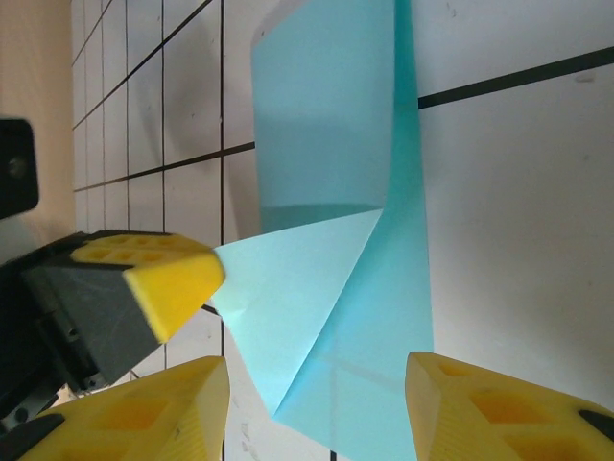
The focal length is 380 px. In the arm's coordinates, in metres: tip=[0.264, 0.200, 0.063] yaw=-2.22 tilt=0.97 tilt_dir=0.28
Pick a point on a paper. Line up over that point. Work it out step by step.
Paper: pixel (322, 300)
Where the gripper would land: (432, 340)
Error right in the picture: about -0.045 m
Error up in the picture: about 0.011 m
Picture right, in the arm's axes = (cos(yaw), sin(yaw)) = (cos(-2.22), sin(-2.22)) = (-0.605, -0.797)
Picture up, in the arm's axes = (-sin(yaw), cos(yaw)) = (0.797, -0.605)
Move = error right * picture right + error up * picture up = -0.045 * (-0.605, -0.797) + 0.011 * (0.797, -0.605) = (0.036, 0.029) m
New position = tip + move = (0.264, 0.200) + (0.036, 0.029) = (0.300, 0.229) m
Length of the move = sqrt(0.036^2 + 0.029^2) = 0.046 m
Lined up to begin with (within 0.02 m)? 0.046 >= 0.02, so no
